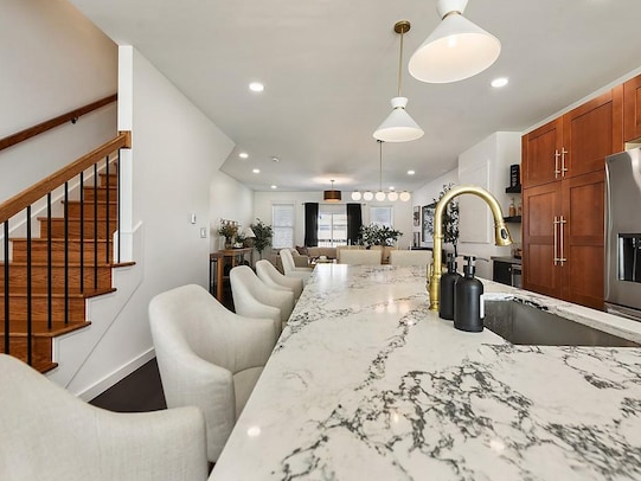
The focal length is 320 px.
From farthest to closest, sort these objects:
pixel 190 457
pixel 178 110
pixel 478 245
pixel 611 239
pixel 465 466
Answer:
1. pixel 478 245
2. pixel 178 110
3. pixel 611 239
4. pixel 190 457
5. pixel 465 466

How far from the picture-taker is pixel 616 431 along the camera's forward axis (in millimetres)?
438

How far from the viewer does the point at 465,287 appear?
94cm

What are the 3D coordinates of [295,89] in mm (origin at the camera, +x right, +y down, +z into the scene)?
(-242, -1539, 3353)

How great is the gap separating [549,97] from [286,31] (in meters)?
2.84

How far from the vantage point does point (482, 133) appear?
453cm

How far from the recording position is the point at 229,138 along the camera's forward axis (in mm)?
5001

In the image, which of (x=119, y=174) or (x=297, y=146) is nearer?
(x=119, y=174)

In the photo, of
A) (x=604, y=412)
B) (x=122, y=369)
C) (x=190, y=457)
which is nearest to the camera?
(x=604, y=412)

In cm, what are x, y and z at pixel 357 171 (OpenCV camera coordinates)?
(86, -157, 733)

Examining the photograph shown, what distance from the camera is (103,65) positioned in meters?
3.73

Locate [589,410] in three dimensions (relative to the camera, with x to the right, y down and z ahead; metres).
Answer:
(0.44, 0.28, 0.50)

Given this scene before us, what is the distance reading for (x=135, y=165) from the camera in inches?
111

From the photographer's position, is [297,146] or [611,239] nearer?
[611,239]

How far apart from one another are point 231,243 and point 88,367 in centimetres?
562

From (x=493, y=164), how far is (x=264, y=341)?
14.5 ft

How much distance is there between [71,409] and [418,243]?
360 inches

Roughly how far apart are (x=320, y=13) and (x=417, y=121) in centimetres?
232

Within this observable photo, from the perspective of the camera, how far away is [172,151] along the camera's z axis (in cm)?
343

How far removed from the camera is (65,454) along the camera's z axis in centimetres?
59

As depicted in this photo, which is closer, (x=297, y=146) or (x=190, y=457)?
(x=190, y=457)

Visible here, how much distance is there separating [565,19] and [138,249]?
11.9 ft

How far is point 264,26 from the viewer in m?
2.37
